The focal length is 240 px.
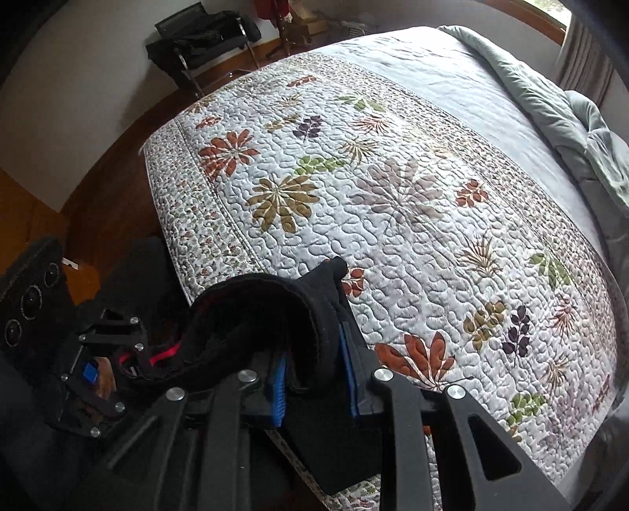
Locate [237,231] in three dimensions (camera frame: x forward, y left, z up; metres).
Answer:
(0.446, 0.148, 0.070)

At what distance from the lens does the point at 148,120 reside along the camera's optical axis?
1.612 m

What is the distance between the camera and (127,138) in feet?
5.215

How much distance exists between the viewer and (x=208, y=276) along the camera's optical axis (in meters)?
0.419

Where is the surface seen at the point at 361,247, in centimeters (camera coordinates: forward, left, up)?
(39.3, -7.7, 3.3)

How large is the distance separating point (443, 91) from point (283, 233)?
72.0 cm

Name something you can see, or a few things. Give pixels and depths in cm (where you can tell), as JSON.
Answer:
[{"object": "waistband", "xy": [267, 315]}, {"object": "floral quilt", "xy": [393, 204], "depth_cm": 41.0}, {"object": "black chair", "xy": [205, 43]}]

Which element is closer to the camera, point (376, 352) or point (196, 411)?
point (196, 411)

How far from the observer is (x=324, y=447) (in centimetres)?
28.7

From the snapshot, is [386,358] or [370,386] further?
[386,358]

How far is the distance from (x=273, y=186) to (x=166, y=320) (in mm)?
384

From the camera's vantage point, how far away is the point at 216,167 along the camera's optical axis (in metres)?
0.512

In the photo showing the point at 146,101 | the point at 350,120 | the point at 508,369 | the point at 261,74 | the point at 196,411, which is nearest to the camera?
the point at 196,411

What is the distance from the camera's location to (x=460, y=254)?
0.357 meters

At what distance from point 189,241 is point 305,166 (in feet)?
0.950

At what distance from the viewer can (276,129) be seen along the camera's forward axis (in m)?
0.520

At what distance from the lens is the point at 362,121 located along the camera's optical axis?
50.7 centimetres

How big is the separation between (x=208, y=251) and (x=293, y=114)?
1.346 ft
